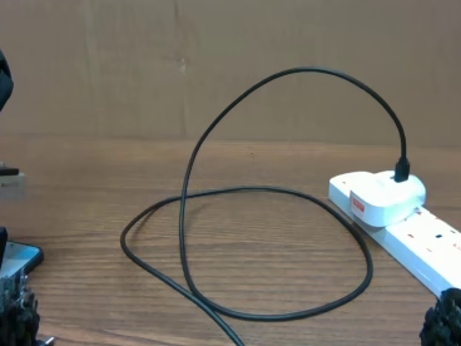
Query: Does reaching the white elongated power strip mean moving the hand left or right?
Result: right
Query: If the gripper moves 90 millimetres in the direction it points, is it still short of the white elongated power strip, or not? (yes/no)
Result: yes
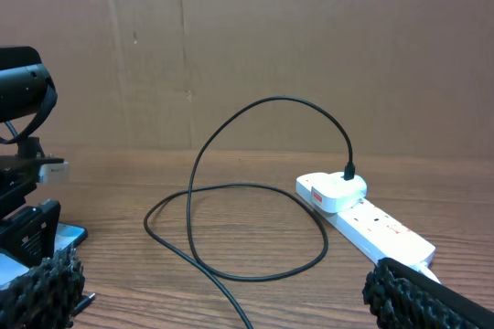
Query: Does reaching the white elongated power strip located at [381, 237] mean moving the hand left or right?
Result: right
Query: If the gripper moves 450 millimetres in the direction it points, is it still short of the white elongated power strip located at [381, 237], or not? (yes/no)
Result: no
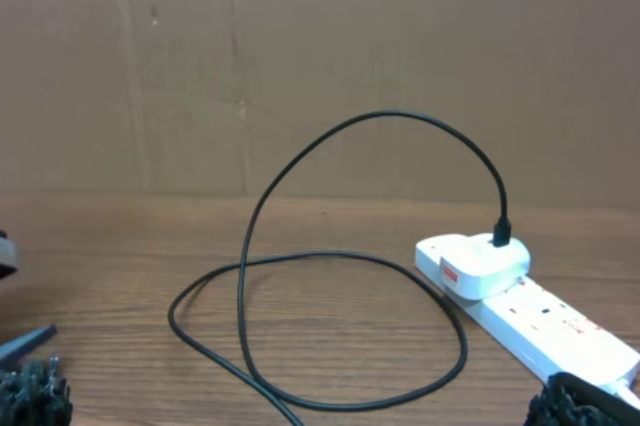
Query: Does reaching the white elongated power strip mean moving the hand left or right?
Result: right
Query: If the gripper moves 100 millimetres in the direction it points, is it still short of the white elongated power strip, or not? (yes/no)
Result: yes
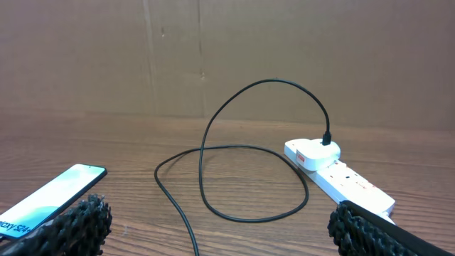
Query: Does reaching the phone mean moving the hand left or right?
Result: left
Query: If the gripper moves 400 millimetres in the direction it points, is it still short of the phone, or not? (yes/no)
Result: no
